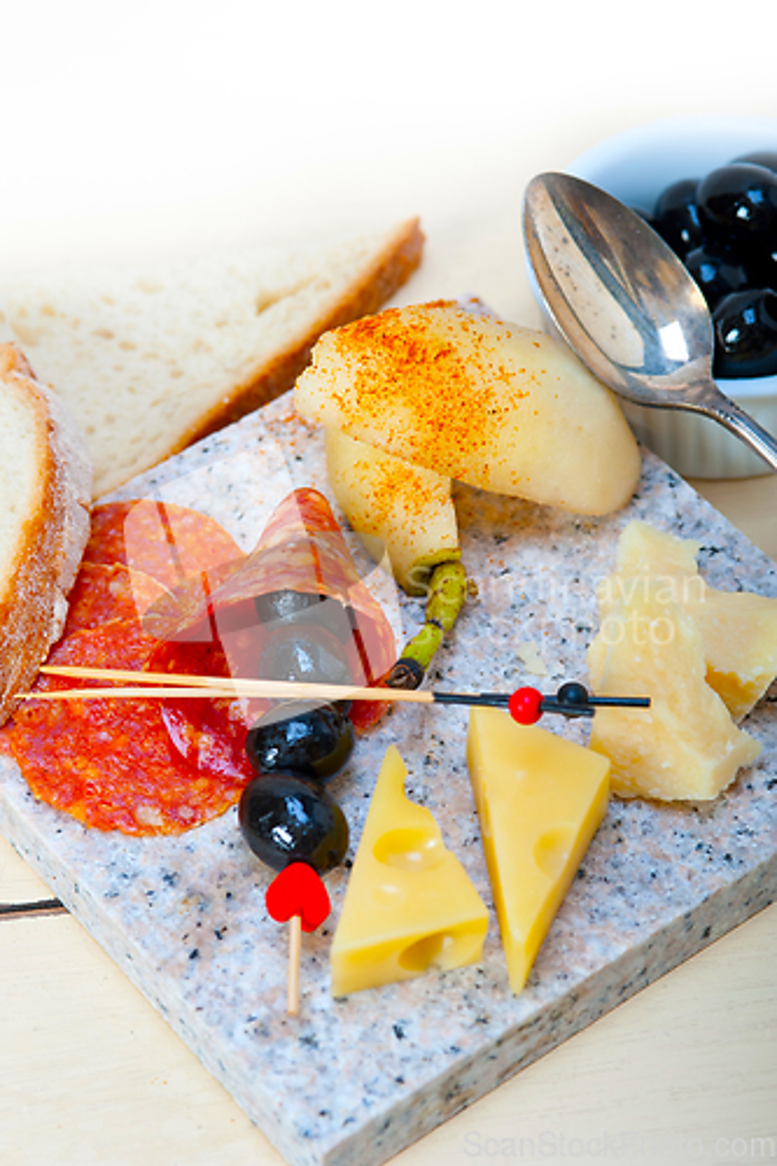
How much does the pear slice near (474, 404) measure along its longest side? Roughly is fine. 8 cm
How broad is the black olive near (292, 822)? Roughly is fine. 2 cm
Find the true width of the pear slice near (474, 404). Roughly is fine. 4 cm
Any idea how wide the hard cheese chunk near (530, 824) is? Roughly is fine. 2 cm
